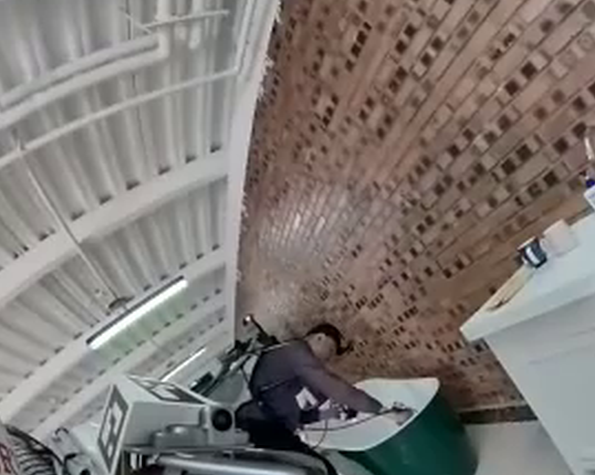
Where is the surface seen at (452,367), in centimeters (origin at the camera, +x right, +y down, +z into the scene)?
(98.0, 81.1, 187.0)

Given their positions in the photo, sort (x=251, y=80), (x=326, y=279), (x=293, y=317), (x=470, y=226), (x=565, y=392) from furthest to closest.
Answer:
(x=293, y=317) > (x=326, y=279) > (x=251, y=80) > (x=470, y=226) > (x=565, y=392)

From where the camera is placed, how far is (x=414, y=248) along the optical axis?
175.6 centimetres

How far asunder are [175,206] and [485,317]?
3358 millimetres

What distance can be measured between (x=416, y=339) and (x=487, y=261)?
0.921 meters

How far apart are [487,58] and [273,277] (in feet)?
10.058

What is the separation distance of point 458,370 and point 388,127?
149.1cm

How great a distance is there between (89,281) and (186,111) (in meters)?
1.996

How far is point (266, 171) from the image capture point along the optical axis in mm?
2764

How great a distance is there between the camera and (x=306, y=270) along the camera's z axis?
3009 millimetres

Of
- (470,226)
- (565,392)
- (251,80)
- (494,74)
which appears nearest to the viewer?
(565,392)

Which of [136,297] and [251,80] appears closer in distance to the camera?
[251,80]

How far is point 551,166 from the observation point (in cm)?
97.5

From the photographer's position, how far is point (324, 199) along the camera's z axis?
228.5cm

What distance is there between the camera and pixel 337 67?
1.677 metres

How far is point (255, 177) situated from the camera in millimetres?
2965

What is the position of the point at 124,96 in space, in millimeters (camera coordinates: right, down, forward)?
(-1175, -987, 2331)

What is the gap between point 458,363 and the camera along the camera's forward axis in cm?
179.6

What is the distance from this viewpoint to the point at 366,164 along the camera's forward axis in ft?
5.928

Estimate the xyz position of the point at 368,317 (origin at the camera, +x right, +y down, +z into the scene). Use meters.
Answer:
(0.530, 0.598, 2.495)

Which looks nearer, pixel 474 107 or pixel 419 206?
pixel 474 107

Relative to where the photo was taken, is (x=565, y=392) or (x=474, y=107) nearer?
(x=565, y=392)

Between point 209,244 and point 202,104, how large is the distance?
2.057 m
